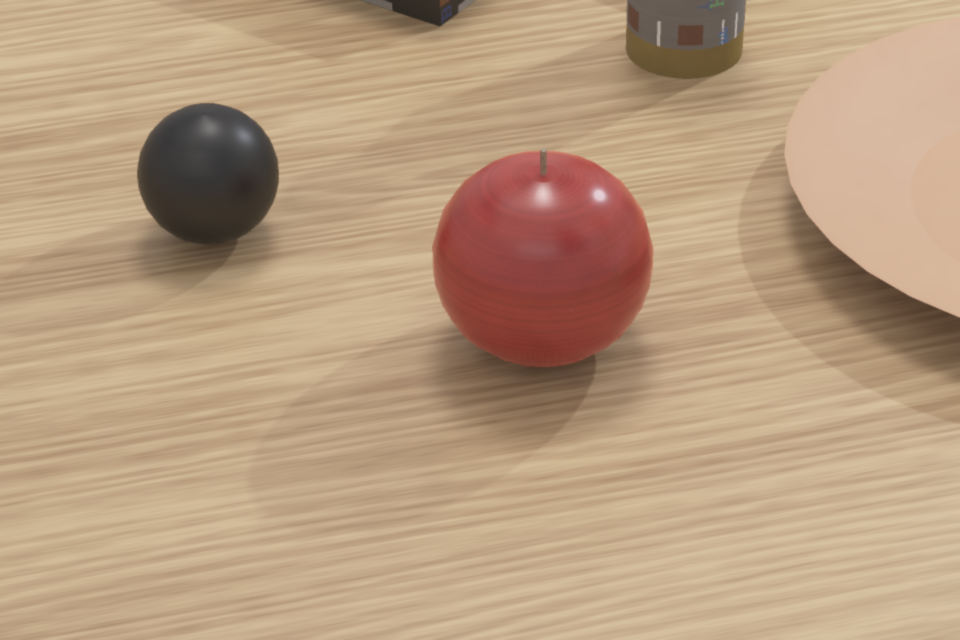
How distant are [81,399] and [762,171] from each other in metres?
0.307

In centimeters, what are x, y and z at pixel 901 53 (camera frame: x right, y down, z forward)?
(18.4, -11.6, 107.5)

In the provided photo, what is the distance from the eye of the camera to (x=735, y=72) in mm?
1102

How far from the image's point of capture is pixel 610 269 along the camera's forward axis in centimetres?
88.9

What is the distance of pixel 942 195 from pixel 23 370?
37.9 centimetres

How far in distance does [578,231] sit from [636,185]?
0.150 metres

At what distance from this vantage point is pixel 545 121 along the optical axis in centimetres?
107.0

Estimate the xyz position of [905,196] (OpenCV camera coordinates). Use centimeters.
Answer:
(17.5, -5.1, 101.3)

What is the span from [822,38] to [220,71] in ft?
0.900

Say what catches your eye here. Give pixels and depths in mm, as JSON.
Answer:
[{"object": "ball", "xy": [208, 173], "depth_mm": 959}]

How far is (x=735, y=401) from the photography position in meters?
0.914

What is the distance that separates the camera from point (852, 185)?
3.298 feet

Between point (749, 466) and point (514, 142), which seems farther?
point (514, 142)

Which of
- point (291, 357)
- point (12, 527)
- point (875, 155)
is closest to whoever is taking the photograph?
point (12, 527)

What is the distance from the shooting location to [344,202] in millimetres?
1021

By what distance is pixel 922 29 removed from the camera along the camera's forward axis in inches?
42.71

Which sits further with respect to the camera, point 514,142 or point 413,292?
point 514,142

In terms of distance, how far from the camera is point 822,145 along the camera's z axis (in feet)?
3.345
